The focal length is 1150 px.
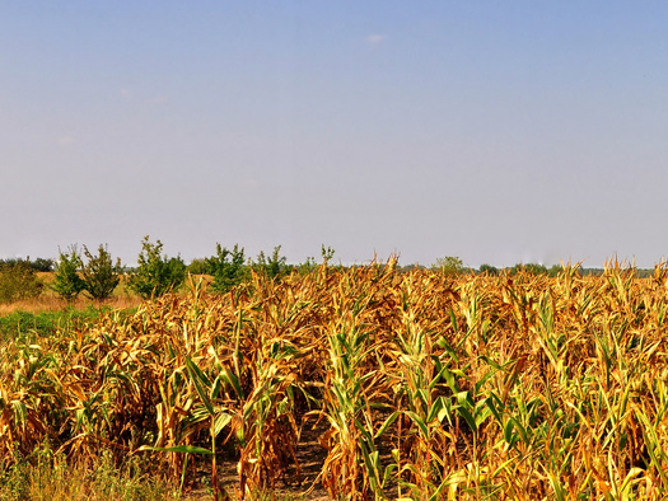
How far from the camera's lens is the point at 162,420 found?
21.6ft

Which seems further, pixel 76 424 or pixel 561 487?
pixel 76 424

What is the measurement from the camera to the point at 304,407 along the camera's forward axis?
22.9 ft

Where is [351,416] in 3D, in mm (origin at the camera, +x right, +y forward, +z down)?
(47, 5650, 778)

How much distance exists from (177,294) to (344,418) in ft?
8.25

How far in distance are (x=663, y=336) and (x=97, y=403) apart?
10.1 ft

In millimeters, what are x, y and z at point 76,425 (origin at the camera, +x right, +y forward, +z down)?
(-1601, 7124, 1111)

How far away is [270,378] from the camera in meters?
6.23

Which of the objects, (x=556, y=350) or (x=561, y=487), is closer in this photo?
(x=561, y=487)

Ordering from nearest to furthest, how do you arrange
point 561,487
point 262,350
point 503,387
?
point 561,487, point 503,387, point 262,350

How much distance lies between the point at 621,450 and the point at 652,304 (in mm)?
3013

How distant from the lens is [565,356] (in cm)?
612

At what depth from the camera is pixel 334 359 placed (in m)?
5.87

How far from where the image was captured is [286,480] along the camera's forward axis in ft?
22.6

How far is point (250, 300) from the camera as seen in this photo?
7.12 meters

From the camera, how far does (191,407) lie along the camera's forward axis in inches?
256

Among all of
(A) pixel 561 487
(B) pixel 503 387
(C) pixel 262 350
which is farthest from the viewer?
(C) pixel 262 350

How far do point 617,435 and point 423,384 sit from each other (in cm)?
91

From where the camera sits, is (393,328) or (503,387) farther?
(393,328)

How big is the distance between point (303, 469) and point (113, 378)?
1.25 metres

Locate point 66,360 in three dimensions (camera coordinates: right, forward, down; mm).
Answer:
(-1706, 7288, 720)

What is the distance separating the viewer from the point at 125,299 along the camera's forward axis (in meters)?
32.0

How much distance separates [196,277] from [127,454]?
1.33 metres
